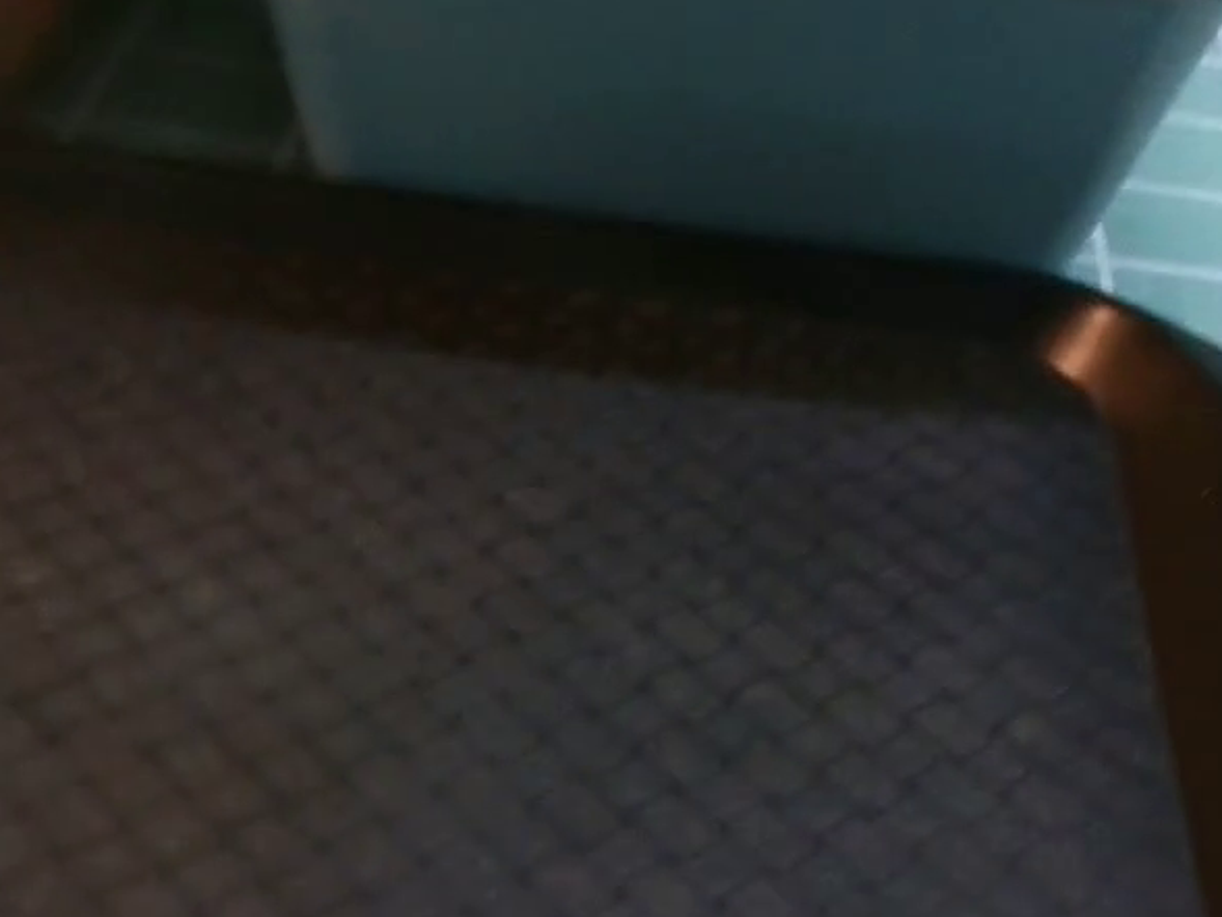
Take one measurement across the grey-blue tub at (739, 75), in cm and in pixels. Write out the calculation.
Physical size ≈ 17.9 cm
Edges: (289, 79), (1185, 79)
Apparent size = 1185 − 289 = 896 px
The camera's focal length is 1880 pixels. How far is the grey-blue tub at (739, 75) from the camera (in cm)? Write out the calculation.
Distance = focal length × physical size / apparent size = 1880 × 17.9 / 896 = 37.6 cm
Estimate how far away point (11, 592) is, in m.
0.313
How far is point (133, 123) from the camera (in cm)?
43.2
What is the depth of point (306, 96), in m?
0.390
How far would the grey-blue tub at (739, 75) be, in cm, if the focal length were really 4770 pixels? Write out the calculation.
Distance = focal length × physical size / apparent size = 4770 × 17.9 / 896 = 95.3 cm
